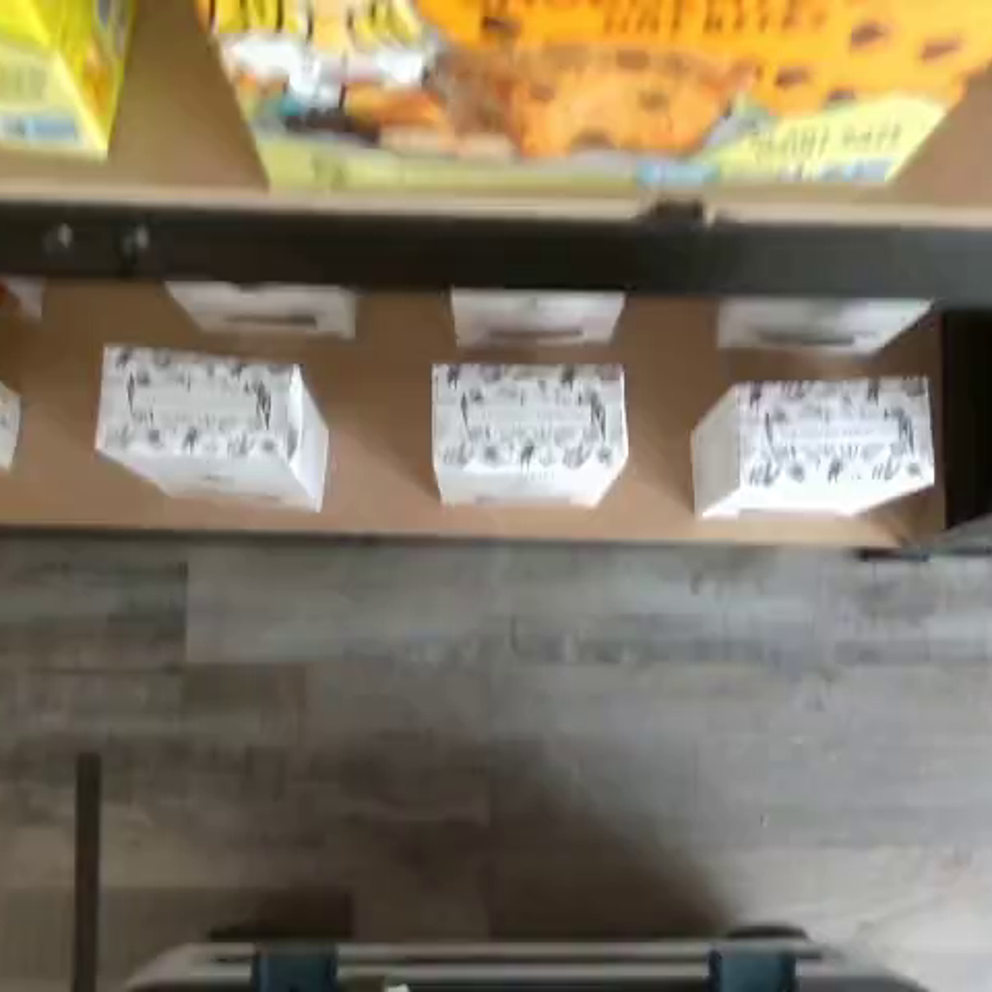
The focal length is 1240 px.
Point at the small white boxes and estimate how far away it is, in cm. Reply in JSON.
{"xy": [528, 435], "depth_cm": 77.9}
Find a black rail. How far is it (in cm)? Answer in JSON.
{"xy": [472, 249], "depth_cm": 33.8}
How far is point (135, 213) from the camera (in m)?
0.321
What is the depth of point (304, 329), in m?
0.974
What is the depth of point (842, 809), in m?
0.995
